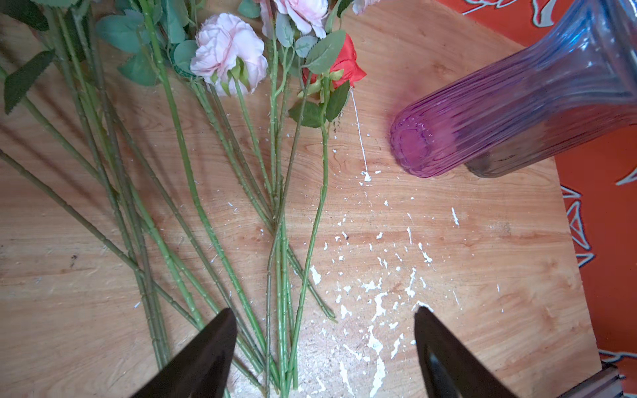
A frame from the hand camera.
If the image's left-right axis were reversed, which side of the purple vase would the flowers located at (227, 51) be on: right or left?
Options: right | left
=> right
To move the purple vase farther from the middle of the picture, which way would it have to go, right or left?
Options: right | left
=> right
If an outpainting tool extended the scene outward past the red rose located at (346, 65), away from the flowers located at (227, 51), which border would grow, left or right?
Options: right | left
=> right
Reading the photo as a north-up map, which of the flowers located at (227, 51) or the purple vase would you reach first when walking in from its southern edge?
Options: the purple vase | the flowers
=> the purple vase
